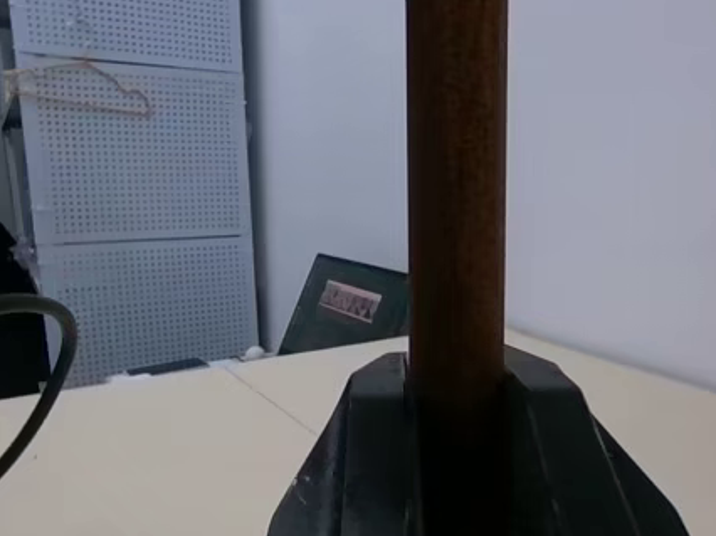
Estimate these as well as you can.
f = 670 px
What's the range from the camera to point 553,370? 8.1 cm
Are the camera and point 424,182 separated by more than 3 cm? Yep
What's the distance between point 414,214 and point 594,451? 3.3 cm
Compare the depth of point 715,378 and point 441,262; which is closer to the camera? Point 441,262
Checking: how far is point 424,182 from point 715,378? 68.9 cm
